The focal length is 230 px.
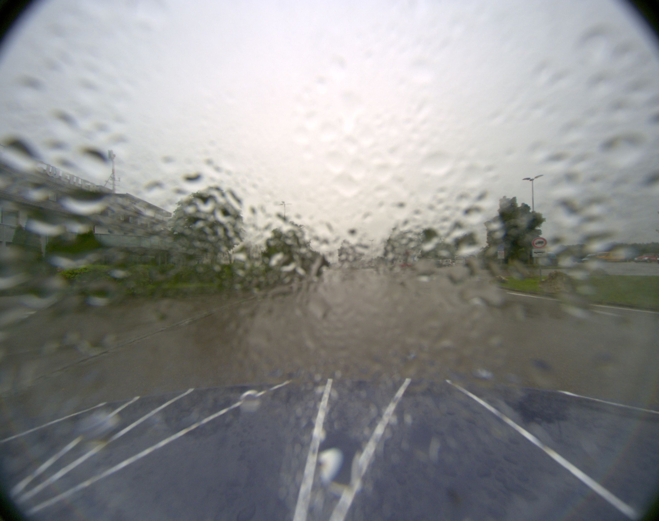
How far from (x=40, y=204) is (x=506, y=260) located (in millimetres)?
48392

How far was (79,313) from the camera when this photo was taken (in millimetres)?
8517

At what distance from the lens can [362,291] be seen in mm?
12110

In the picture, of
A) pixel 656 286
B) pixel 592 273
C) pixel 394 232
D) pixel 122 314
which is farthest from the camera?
pixel 394 232

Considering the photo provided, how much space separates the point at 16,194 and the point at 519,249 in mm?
45820

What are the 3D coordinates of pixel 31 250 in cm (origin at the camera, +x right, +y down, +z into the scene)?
(-1538, -63, 1191)

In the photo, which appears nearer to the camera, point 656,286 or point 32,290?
point 656,286

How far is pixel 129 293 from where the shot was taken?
9.51 m

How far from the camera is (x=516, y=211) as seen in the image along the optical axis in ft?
79.9

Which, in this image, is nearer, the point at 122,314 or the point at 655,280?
the point at 122,314

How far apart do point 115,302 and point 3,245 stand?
10.8 m

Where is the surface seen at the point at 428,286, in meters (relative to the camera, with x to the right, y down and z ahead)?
(5.72, 1.36, 13.57)

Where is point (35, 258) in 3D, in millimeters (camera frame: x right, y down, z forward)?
(-15268, -218, 11977)

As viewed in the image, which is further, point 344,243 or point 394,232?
point 344,243

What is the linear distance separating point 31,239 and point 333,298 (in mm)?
15899

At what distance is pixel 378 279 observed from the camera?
19225mm

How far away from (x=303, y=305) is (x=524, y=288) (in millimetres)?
10595

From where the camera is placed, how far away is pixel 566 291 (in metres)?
8.52

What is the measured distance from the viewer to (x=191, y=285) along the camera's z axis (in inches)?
498

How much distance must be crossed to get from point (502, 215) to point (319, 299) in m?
25.6

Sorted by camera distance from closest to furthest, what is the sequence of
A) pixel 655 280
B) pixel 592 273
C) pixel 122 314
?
pixel 122 314 < pixel 655 280 < pixel 592 273

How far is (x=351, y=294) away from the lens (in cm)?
1118

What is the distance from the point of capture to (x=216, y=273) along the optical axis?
46.3 feet
